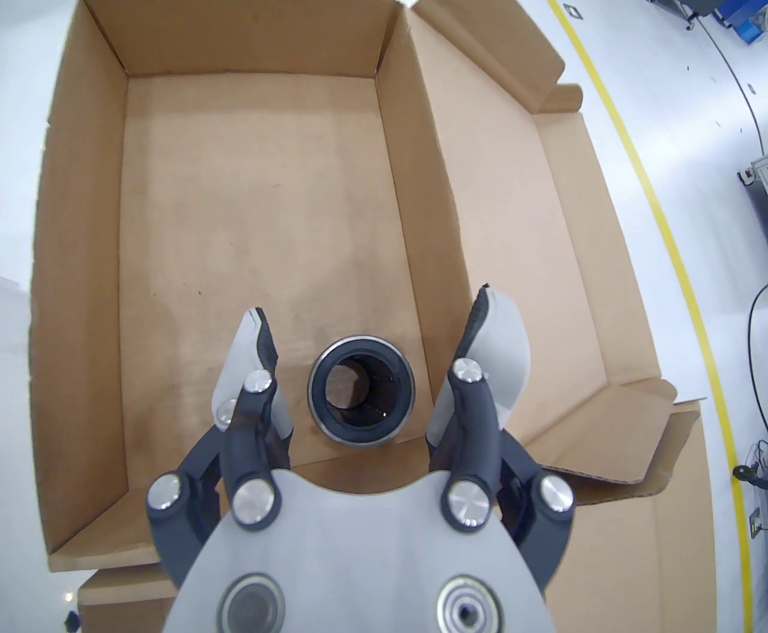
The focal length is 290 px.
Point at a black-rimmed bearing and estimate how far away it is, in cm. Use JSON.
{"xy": [387, 412], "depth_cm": 14.2}
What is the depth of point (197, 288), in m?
0.193
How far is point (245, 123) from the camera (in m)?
0.221
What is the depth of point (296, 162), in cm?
22.4
